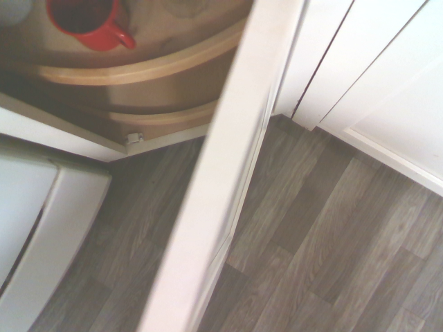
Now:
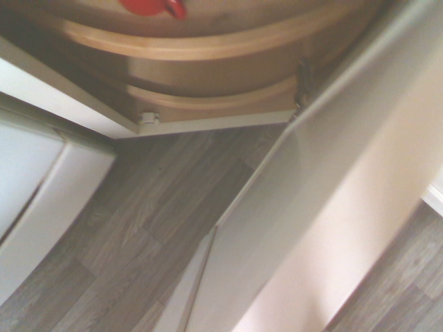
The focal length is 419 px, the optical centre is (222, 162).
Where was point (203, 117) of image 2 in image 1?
[182, 129]
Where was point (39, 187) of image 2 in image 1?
[42, 210]
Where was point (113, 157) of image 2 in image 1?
[107, 178]
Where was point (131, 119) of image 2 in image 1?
[118, 141]
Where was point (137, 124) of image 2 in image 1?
[124, 145]
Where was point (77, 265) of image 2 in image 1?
[93, 282]
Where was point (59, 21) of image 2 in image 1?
[35, 67]
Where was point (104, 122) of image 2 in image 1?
[93, 147]
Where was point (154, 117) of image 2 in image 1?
[139, 137]
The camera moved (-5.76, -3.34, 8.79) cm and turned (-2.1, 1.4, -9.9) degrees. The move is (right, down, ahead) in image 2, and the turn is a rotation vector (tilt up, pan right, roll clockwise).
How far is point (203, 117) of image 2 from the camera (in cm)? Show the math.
Same point in image 1: (182, 129)
Lens distortion: small
Without the rotation = (182, 129) rotated by (2.1, -1.4, 9.9) degrees = (179, 106)
Parallax in x = 179 - 203 = -24 px
Pixels from centre = 179 - 222 = -43 px
Depth = (focal length · move right - pixels from centre · move ahead) / parallax = (419 · (-5.76) - (-43) · 8.79) / (-24) = (-2413.44 - (-377.97)) / (-24) = -2035.47 / (-24) = 84.8 cm
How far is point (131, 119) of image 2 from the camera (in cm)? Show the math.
Same point in image 1: (118, 141)
Lens distortion: small
Without the rotation = (118, 141) rotated by (2.1, -1.4, 9.9) degrees = (113, 107)
Parallax in x = 113 - 131 = -18 px
Pixels from centre = 113 - 222 = -109 px
Depth = (focal length · move right - pixels from centre · move ahead) / parallax = (419 · (-5.76) - (-109) · 8.79) / (-18) = (-2413.44 - (-958.11)) / (-18) = -1455.33 / (-18) = 80.9 cm
